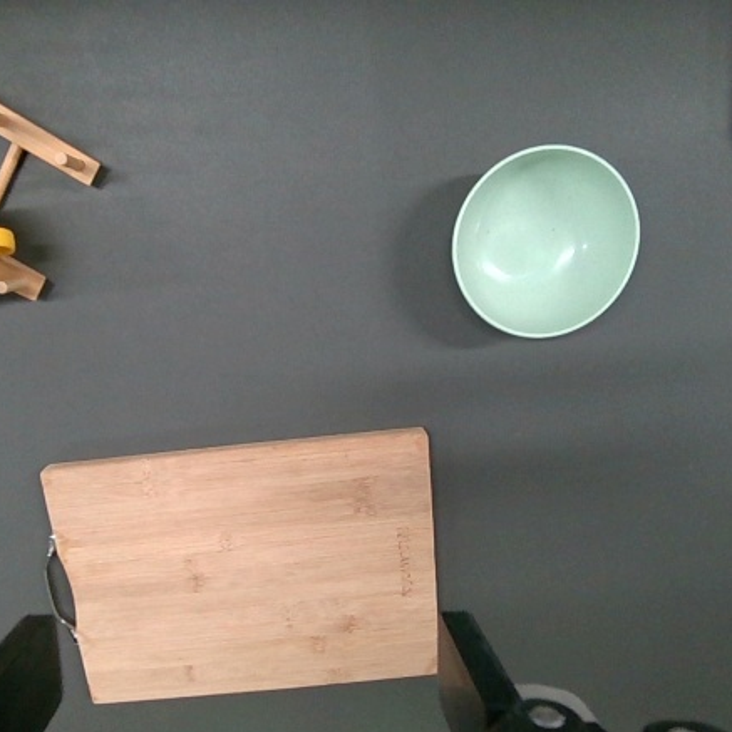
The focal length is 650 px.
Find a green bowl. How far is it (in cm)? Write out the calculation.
Location: (545, 247)
Opposite edges: (483, 178), (609, 304)
Size in pixels = √((609 − 483)² + (304 − 178)²) = 178 px
True size ≈ 13.2 cm
Distance = focal length × true size ÷ size in pixels = 650 × 13.2 ÷ 178 = 48.2 cm
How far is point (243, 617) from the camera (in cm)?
58.9
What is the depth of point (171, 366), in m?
0.542
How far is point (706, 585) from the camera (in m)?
0.594
